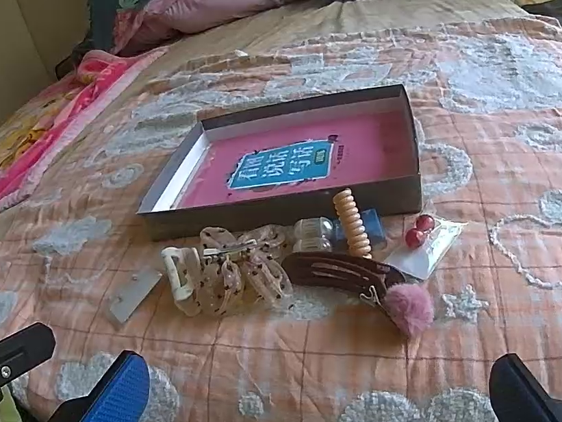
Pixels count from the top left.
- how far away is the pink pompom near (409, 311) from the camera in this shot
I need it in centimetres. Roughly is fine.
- 29cm, roughly.
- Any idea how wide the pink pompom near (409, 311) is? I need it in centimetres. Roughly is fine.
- Just about 3cm.
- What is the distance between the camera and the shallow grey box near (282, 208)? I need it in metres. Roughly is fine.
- Somewhere near 0.40m.
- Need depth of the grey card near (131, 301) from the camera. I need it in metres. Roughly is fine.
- Looks like 0.38m.
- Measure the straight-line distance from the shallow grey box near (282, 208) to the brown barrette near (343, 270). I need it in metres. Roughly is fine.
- Approximately 0.10m.
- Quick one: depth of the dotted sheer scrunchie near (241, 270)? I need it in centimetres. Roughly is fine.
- Roughly 35cm from the viewpoint.
